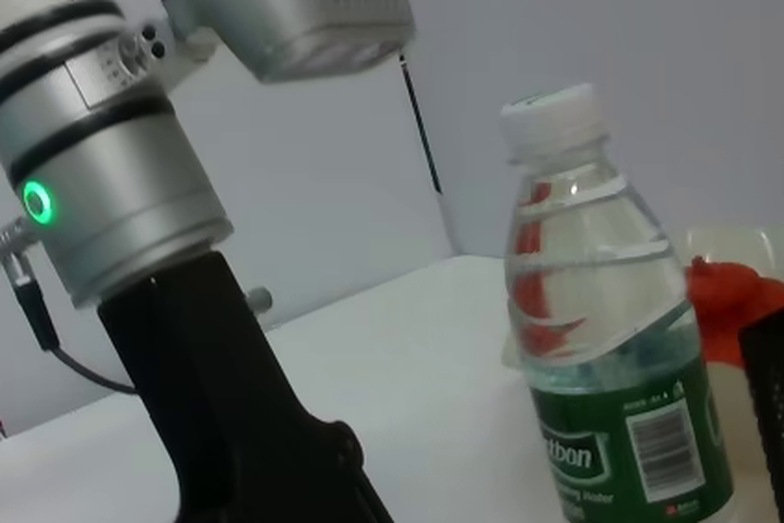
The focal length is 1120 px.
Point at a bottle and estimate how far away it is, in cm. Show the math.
Position in the image: (612, 377)
Endpoints: (522, 369), (698, 327)
Size in pixels = √((698 − 522)² + (369 − 327)²) = 181 px
Physical size ≈ 5.9 cm
Distance = focal length × physical size ÷ size in pixels = 1120 × 5.9 ÷ 181 = 36.5 cm
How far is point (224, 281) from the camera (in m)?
0.355
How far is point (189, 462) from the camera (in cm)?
34.5
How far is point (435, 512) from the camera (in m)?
0.510
